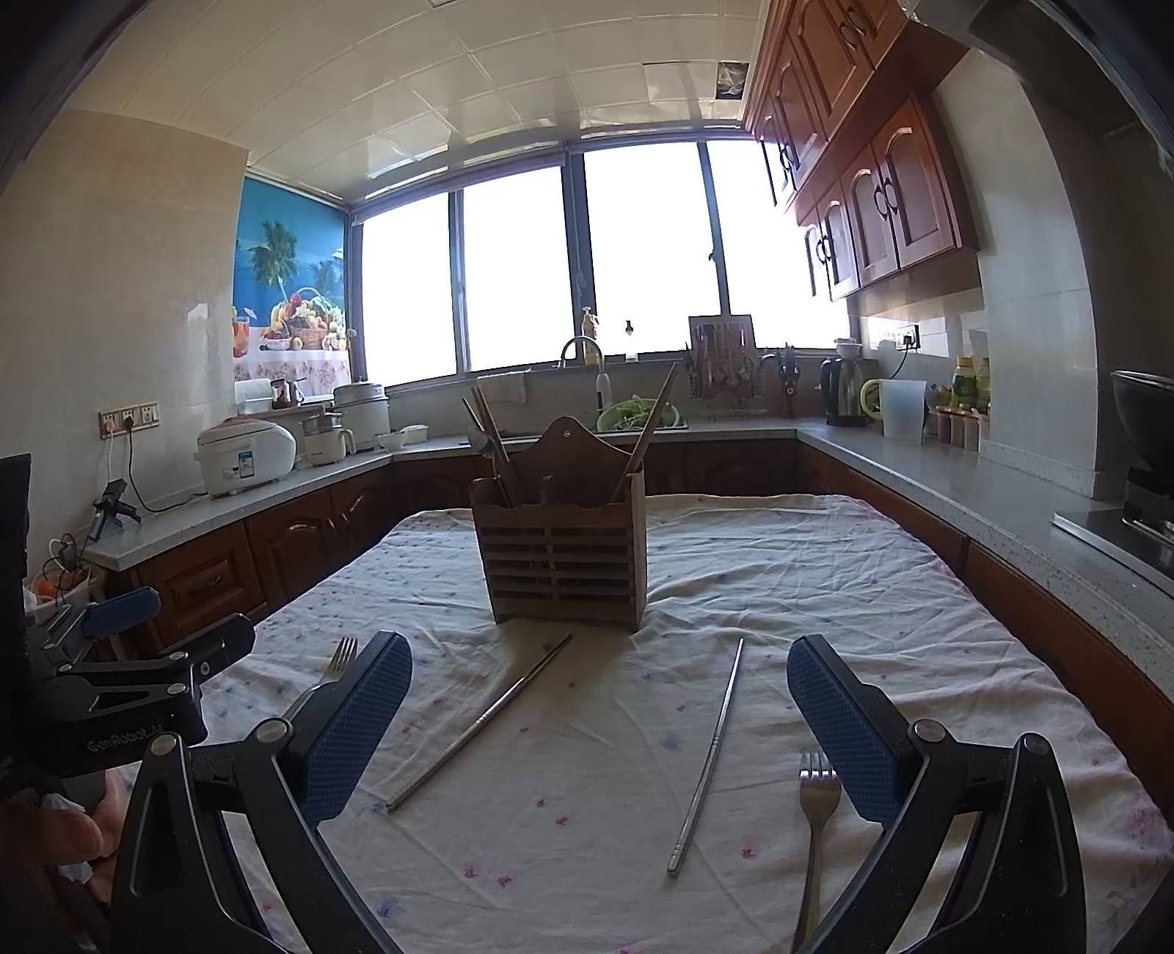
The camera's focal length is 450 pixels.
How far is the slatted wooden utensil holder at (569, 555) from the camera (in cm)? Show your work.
Actual size ≈ 18.7 cm
Edges: (556, 420), (560, 619)
Size in the image = √((560 - 556)² + (619 - 420)²) = 199 px
Distance from the camera = focal length × actual size / size in the image = 450 × 18.7 / 199 = 42.3 cm
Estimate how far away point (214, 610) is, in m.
0.771
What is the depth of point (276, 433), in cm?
115.8
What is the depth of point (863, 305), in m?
1.550
